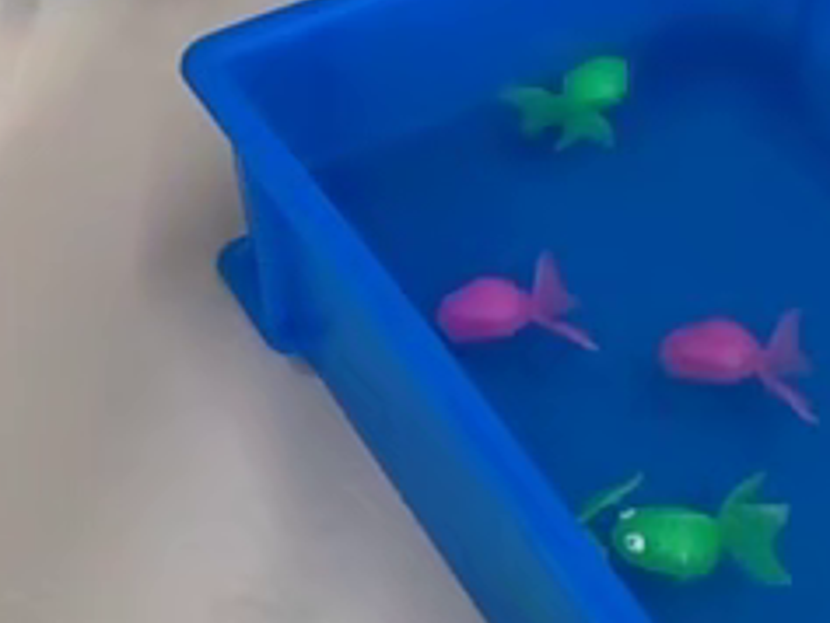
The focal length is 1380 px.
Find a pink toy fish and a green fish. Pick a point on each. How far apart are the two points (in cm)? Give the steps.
Pink toy fish: pixel (712, 348), depth ≈ 34.9 cm
Green fish: pixel (597, 85), depth ≈ 40.6 cm
Gap across the image ≈ 7.7 cm
Depth gap = 40.6 − 34.9 = 5.7 cm
Total distance = √(gap across the image² + depth gap²) = √(7.7² + 5.7²) = 9.6 cm
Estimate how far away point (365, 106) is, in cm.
38.5
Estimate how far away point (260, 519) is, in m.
0.351
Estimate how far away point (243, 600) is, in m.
0.337
